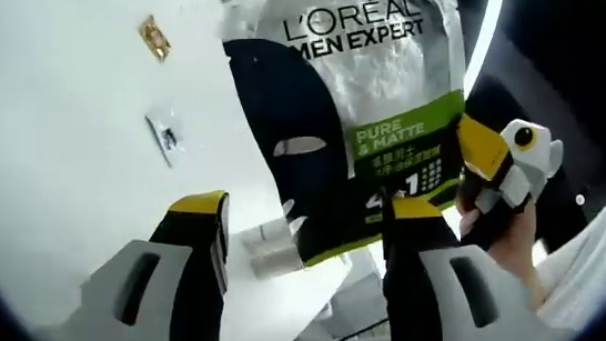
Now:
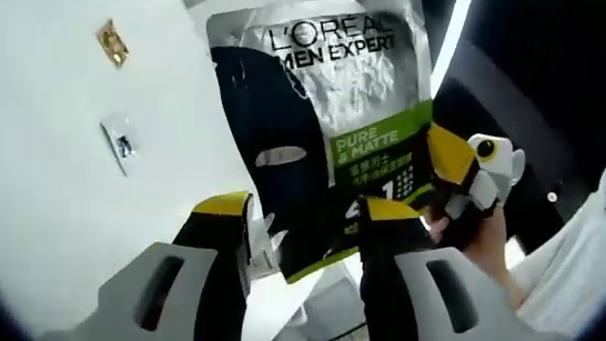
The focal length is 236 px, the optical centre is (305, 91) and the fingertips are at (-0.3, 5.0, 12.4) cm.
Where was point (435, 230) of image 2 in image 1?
[466, 221]
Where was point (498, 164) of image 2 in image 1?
[536, 155]
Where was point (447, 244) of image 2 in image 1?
[472, 241]
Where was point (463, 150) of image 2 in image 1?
[495, 144]
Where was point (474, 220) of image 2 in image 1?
[505, 215]
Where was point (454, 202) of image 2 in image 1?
[484, 196]
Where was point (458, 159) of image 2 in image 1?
[490, 153]
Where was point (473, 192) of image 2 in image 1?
[504, 188]
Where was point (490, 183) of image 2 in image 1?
[522, 180]
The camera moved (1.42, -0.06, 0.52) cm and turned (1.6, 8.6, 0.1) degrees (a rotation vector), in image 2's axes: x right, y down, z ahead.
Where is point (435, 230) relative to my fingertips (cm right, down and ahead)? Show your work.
In image 1: (466, 221)
Lens distortion: too large to triangulate
Depth by eye: about 17.4 cm
Right of the camera: about 12.7 cm
Down from the camera: about 13.5 cm
From the fingertips = (right, down, depth) - fingertips = (12.7, 13.5, 17.4) - (-0.3, 5.0, 12.4) = (13.0, 8.5, 5.0) cm
Is that point where the fingertips would close? no
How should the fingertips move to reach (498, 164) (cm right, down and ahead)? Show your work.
In image 1: (536, 155)
Lens distortion: too large to triangulate
Depth by eye: about 16.7 cm
Right of the camera: about 19.3 cm
Down from the camera: about 7.3 cm
From the fingertips = (right, down, depth) - fingertips = (19.3, 7.3, 16.7) - (-0.3, 5.0, 12.4) = (19.6, 2.3, 4.3) cm
Is that point where the fingertips would close? no
